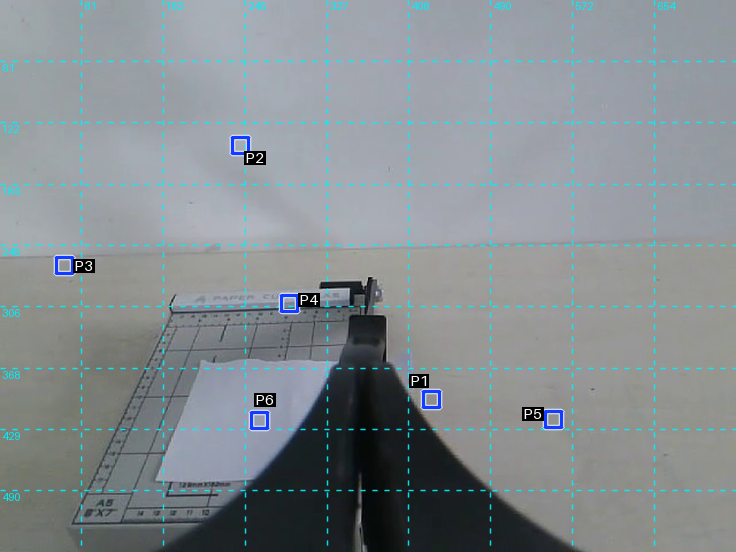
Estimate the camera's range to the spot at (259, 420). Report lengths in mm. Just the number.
403
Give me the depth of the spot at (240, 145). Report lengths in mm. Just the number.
595
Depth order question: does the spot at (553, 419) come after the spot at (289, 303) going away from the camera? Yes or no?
no
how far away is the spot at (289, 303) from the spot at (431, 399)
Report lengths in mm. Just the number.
149
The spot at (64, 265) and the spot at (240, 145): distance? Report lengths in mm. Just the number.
261
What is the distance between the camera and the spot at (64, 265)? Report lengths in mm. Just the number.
664
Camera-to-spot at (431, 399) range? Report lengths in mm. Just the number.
458
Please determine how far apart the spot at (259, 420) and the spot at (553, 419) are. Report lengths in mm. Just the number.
221
